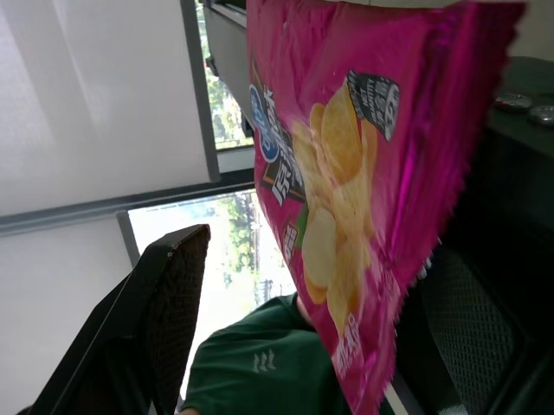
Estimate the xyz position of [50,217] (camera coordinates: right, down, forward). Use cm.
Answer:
(-56.4, 2.4, 84.0)

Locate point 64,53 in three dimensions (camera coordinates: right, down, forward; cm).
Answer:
(-42.4, -30.8, 67.1)

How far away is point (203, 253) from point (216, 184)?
872 millimetres

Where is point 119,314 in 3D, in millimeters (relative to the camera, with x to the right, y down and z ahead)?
(-29, 20, 62)

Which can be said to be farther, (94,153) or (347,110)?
(94,153)

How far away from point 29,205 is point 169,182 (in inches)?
13.09

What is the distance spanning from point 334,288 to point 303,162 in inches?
2.05

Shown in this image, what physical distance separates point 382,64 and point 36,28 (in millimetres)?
808

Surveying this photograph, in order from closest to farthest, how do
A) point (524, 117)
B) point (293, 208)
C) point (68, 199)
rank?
point (524, 117) < point (293, 208) < point (68, 199)

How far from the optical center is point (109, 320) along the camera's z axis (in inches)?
2.43

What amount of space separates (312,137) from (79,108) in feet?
2.564

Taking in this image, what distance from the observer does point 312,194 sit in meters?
0.140

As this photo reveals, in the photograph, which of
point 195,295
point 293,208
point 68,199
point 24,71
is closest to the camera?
point 195,295

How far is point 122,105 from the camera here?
0.753m

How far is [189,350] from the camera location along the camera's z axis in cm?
8.4

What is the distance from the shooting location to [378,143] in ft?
0.228

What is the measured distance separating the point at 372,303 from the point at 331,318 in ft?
0.164

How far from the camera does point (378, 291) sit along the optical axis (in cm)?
8.3

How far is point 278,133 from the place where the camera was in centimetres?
17.4

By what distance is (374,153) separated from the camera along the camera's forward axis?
0.072m

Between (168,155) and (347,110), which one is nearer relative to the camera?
(347,110)

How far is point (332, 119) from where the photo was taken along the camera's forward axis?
95mm

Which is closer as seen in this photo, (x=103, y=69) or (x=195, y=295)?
(x=195, y=295)
